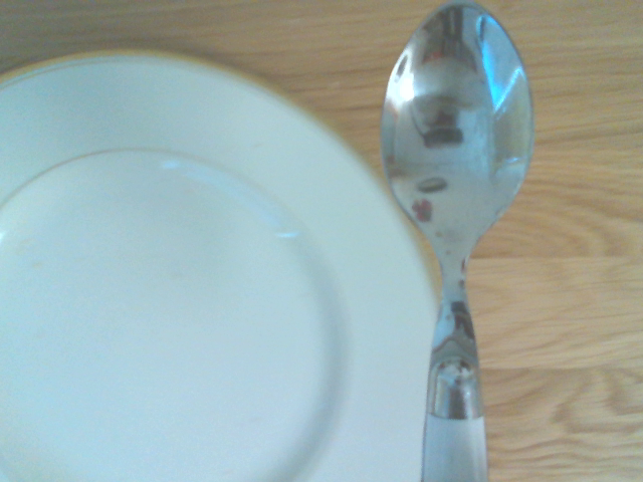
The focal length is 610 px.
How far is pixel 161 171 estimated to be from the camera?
27.3 cm

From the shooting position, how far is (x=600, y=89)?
0.279m

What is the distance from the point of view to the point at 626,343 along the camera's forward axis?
0.274m

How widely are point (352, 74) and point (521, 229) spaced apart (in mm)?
104

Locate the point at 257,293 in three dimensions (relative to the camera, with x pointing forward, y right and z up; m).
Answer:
(0.273, -0.029, -0.026)

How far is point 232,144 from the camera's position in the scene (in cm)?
26.9

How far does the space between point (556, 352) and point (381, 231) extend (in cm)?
9.7

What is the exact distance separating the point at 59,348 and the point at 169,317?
51 mm

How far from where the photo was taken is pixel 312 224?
26.8 cm

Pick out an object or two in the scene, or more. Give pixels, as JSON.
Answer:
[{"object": "shiny spoon", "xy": [458, 130]}]

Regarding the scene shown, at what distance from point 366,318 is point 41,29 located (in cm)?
19.7

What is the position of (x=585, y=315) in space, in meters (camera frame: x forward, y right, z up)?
(0.275, 0.117, -0.036)

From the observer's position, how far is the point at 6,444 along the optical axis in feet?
0.895

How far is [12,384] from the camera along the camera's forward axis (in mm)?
275

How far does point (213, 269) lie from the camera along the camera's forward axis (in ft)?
0.900
